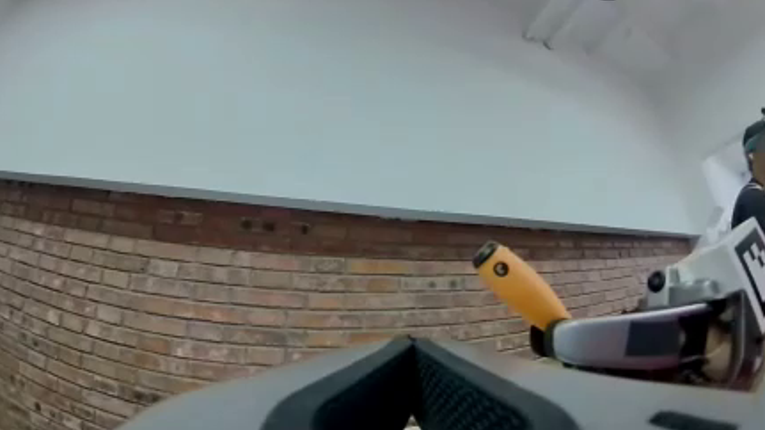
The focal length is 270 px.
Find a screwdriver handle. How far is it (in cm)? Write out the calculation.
Position in the image: (508, 274)
Edges: (504, 302), (535, 272)
Size in pixels = sqrt((535 - 504)^2 + (302 - 272)^2) = 43 px
Actual size ≈ 2.5 cm
Depth = focal length * actual size / size in pixels = 270 * 2.5 / 43 = 15.7 cm
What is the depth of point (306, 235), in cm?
88.1
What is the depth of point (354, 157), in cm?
88.4
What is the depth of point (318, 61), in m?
0.997
